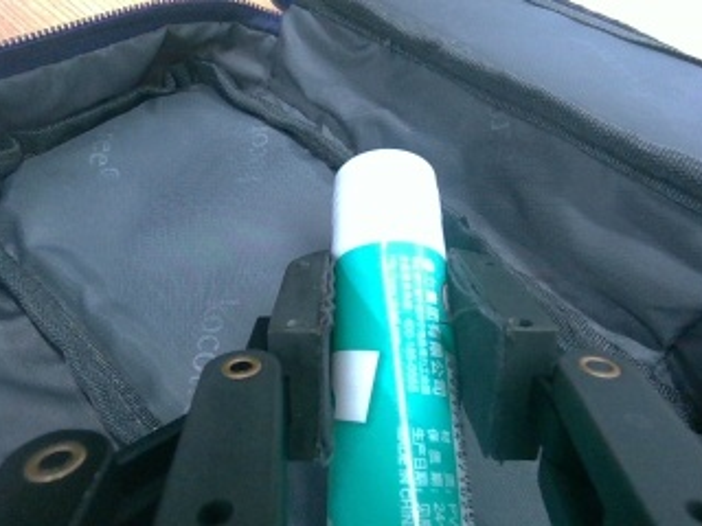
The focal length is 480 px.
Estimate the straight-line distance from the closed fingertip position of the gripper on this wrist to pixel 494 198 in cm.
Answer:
4.9

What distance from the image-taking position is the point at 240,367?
70 millimetres

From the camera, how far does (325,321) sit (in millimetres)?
78

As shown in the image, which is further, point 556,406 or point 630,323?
point 630,323

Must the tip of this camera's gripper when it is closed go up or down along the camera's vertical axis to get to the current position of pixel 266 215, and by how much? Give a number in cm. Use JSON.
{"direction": "up", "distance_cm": 2.1}

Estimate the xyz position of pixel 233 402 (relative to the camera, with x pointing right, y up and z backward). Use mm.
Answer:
(-15, -18, -62)

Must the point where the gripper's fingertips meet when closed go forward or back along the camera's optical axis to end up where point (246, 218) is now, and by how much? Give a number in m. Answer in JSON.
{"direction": "forward", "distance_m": 0.031}

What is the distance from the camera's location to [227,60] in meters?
0.17

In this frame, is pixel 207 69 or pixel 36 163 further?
pixel 207 69

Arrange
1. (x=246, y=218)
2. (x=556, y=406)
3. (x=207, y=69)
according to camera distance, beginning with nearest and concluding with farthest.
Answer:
(x=556, y=406), (x=246, y=218), (x=207, y=69)

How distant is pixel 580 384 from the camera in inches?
2.52

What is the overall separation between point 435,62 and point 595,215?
0.06 meters

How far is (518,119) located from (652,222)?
0.04 m

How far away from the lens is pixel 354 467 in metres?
0.08

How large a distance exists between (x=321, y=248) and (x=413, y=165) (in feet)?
0.14

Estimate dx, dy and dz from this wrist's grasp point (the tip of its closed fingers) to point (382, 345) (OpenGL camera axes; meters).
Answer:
(-0.003, -0.008, 0.029)

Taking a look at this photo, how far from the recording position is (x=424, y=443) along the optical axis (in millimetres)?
75

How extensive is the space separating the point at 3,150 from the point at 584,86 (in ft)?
0.55

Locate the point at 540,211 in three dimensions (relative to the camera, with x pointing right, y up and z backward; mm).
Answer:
(52, 14, -130)

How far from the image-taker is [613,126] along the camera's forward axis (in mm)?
112

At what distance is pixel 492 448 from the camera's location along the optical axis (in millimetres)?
76

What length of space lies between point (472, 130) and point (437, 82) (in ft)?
0.06

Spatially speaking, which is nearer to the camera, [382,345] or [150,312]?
[382,345]

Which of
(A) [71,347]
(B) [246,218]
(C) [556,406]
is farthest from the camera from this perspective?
(B) [246,218]

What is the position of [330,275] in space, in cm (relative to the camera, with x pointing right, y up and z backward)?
(-0.4, -0.2, -9.4)

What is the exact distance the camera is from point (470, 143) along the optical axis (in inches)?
5.46

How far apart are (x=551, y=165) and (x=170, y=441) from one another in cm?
11.0
